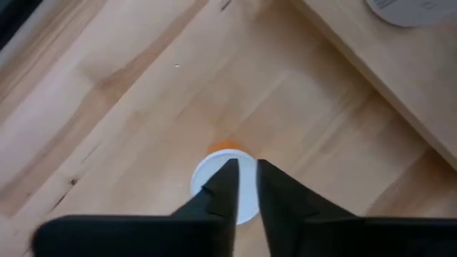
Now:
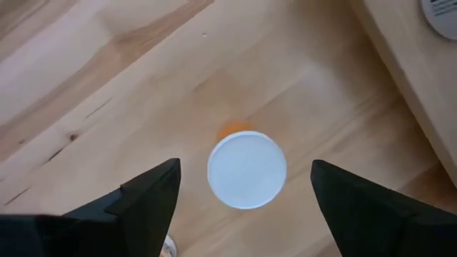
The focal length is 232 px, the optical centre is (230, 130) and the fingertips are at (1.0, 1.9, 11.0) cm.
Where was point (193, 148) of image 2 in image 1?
[183, 175]
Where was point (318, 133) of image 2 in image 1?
[303, 136]
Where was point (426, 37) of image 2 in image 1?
[379, 28]
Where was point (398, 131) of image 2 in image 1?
[383, 119]
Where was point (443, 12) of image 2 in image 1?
[386, 4]
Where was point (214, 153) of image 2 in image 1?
[193, 178]
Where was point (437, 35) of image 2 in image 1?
[389, 24]
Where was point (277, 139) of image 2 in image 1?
[264, 150]
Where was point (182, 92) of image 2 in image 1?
[165, 122]
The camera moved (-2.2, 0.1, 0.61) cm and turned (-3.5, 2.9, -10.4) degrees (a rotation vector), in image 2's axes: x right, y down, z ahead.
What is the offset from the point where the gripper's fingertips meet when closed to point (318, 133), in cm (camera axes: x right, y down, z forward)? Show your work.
Same point in image 1: (303, 136)
Lens distortion: small
Without the rotation = (303, 136) rotated by (3.5, -2.9, 10.4) degrees = (289, 134)
Disparity in x = 289 - 318 = -29 px
Pixels from centre = 289 - 230 = 59 px
Depth = (focal length * move right - pixels from centre * move ahead) / disparity = (232 * (-2.2) - 59 * 0.61) / (-29) = (-510.4 - 35.99) / (-29) = -546.39 / (-29) = 18.8 cm
Right of the camera = (x - centre x) * depth / focal length = (318 - 230) * 18.8 / 232 = 7.1 cm
Down from the camera = (y - centre y) * depth / focal length = (133 - 130) * 18.8 / 232 = 0.2 cm
From the fingertips = (right, down, depth) - fingertips = (7.1, 0.2, 18.8) - (1.0, 1.9, 11.0) = (6.1, -1.7, 7.8) cm
If I closed now, would that point be between the fingertips? no
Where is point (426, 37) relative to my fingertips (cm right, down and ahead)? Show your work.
Same point in image 1: (379, 28)
Lens distortion: small
Without the rotation = (379, 28) rotated by (3.5, -2.9, 10.4) degrees = (383, 42)
Disparity in x = 383 - 426 = -43 px
Pixels from centre = 383 - 230 = 153 px
Depth = (focal length * move right - pixels from centre * move ahead) / disparity = (232 * (-2.2) - 153 * 0.61) / (-43) = (-510.4 - 93.33) / (-43) = -603.73 / (-43) = 14.0 cm
Right of the camera: about 12.0 cm
Down from the camera: about -5.7 cm
From the fingertips = (right, down, depth) - fingertips = (12.0, -5.7, 14.0) - (1.0, 1.9, 11.0) = (11.0, -7.6, 3.0) cm
If I closed now, would that point be between the fingertips? no
